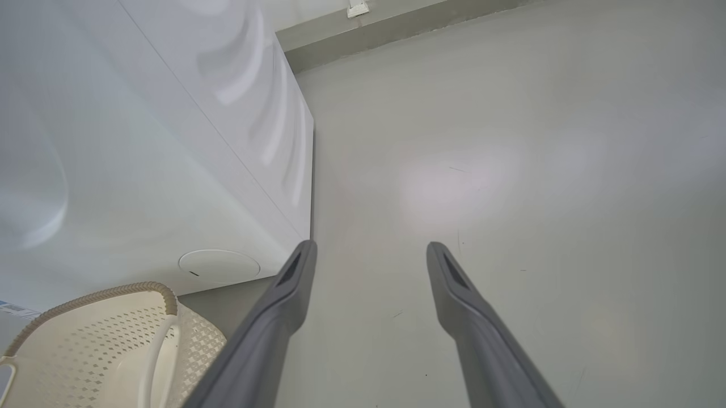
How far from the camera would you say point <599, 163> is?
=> 15.6 inches
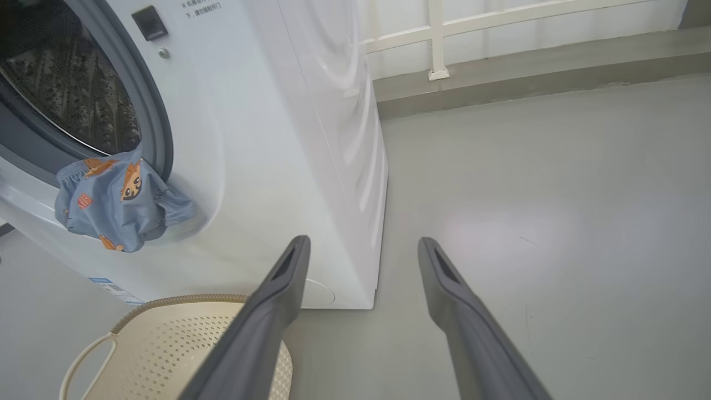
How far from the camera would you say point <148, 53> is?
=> 8.3 inches
